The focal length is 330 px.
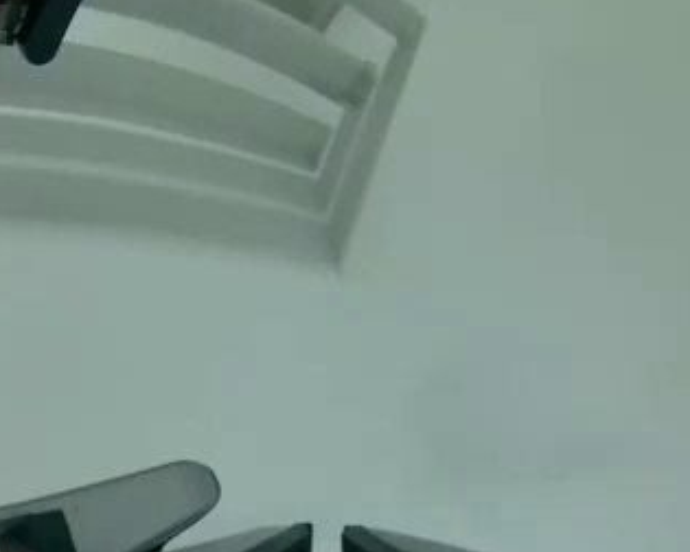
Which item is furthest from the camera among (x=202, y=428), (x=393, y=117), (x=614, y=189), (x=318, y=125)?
(x=318, y=125)

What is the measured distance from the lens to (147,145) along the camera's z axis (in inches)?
29.71

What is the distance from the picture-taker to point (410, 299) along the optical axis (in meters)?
0.66

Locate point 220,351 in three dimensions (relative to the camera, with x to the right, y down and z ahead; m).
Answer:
(-0.235, 0.135, 0.579)

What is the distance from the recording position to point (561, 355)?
39.9 cm

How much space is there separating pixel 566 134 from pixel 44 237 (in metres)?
0.89

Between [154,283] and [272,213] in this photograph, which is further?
[272,213]

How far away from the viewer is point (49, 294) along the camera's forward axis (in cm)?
44.7

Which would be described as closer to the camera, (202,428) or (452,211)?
(202,428)

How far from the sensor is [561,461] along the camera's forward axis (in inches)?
13.88

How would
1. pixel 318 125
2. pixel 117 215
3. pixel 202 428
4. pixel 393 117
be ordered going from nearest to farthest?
pixel 202 428
pixel 117 215
pixel 393 117
pixel 318 125

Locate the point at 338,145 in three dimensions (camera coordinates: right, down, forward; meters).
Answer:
(-0.018, -0.397, 1.008)

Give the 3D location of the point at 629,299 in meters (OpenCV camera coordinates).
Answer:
(0.355, 0.009, 0.346)

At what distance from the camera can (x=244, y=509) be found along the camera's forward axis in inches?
17.14

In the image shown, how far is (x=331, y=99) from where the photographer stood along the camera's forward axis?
0.95 meters

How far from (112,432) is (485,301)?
0.63 m

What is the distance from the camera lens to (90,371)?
42.6 cm

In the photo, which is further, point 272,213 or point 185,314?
point 272,213

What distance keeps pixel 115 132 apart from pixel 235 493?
865 millimetres

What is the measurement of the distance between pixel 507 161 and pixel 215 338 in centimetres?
60.5

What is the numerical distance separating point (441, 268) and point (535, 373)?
0.26 metres

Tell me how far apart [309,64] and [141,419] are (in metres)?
0.90

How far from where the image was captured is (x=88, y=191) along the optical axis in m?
0.59
